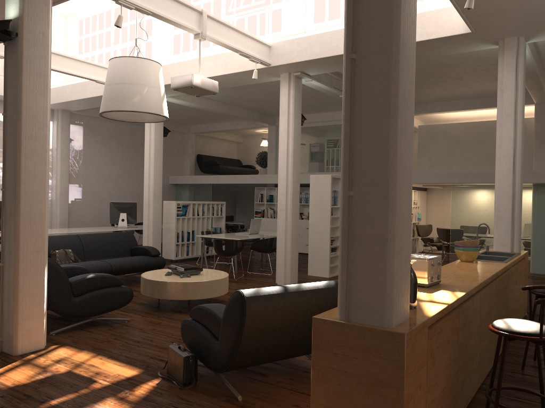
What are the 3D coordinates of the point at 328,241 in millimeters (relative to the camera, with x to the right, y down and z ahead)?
(1469, 996, 12350)

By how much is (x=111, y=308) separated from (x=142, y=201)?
13.1m

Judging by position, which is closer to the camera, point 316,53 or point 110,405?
point 110,405

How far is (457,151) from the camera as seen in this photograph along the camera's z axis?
614 inches

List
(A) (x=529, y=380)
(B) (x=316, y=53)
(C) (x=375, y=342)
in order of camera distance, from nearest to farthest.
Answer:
(C) (x=375, y=342), (A) (x=529, y=380), (B) (x=316, y=53)

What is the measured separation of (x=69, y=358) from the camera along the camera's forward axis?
581 cm

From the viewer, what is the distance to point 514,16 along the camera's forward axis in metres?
7.45

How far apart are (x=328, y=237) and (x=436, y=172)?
4588mm

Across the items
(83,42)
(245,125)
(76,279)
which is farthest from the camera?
(245,125)

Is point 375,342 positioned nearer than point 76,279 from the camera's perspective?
Yes

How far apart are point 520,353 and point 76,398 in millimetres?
5576

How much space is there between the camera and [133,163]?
19478mm

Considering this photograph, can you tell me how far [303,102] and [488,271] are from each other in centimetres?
1103

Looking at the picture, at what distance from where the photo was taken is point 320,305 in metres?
4.95

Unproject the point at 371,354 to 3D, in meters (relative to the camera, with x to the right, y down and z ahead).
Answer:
(0.66, 1.01, 3.15)

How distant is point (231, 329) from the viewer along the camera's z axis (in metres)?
4.58

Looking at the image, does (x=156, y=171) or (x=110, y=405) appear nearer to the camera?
(x=110, y=405)

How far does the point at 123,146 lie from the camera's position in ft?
62.5

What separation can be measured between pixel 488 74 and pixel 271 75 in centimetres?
557

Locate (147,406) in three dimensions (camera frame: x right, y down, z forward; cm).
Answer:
(-119, 194, 451)

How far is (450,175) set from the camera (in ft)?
46.9

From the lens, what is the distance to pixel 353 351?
10.6 ft

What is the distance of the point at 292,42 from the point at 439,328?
7920 mm
